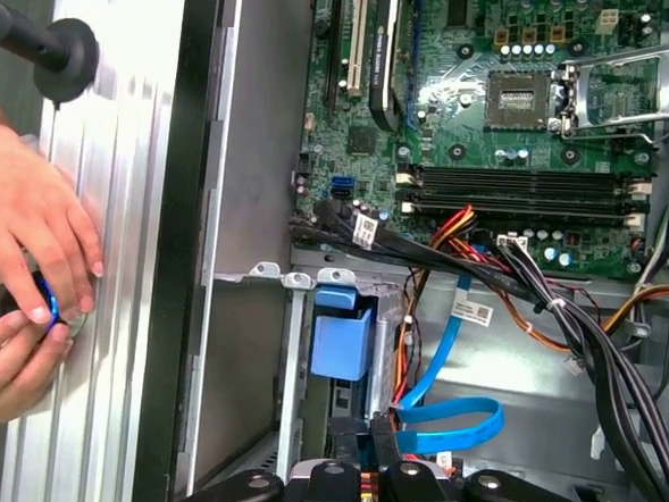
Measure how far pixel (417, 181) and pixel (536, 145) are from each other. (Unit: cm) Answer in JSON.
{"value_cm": 8.5}

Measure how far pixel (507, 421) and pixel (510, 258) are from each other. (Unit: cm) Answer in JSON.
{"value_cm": 13.1}

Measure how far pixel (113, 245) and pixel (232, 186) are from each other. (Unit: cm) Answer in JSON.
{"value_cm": 21.9}

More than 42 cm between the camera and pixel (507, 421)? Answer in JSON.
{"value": false}

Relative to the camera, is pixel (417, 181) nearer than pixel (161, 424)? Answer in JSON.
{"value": false}

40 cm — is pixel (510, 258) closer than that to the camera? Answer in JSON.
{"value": true}

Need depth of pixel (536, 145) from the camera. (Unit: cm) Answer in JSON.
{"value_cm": 31.1}

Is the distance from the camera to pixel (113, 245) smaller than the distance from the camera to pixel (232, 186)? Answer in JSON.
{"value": false}

